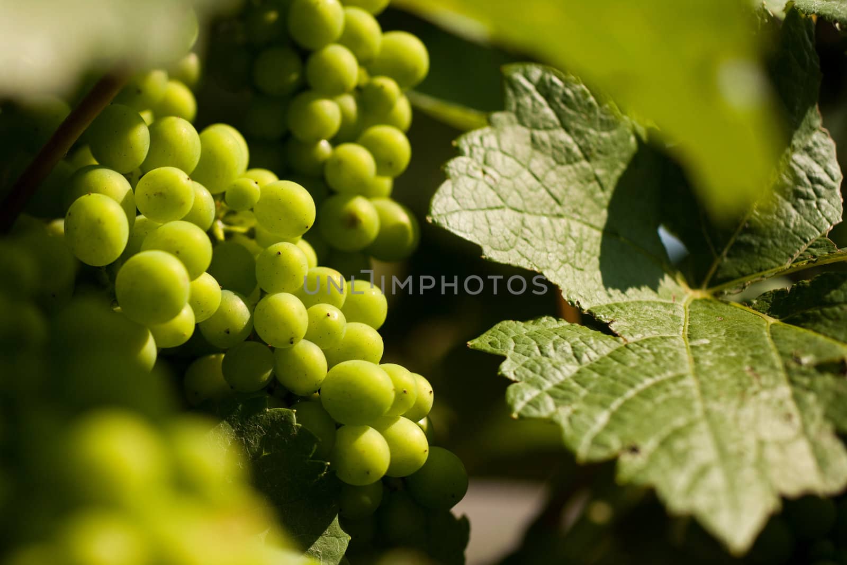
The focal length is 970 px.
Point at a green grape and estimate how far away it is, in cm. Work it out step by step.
Position in the image: (113, 457)
Endpoints: (63, 450), (166, 464)
Apparent span = √((166 − 63)² + (464 − 450)²) = 104 px
Actual span ≈ 1.3 cm
Depth = focal length × actual span / apparent span = 970 × 1.3 / 104 = 12.1 cm
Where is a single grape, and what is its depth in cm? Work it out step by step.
Position in the image: (152, 287)
Endpoints: (121, 309), (184, 265)
Apparent span = √((184 − 121)² + (309 − 265)²) = 77 px
Actual span ≈ 1.4 cm
Depth = focal length × actual span / apparent span = 970 × 1.4 / 77 = 17.6 cm
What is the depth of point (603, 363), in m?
0.227
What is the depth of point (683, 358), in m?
0.228
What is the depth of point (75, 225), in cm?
18.6
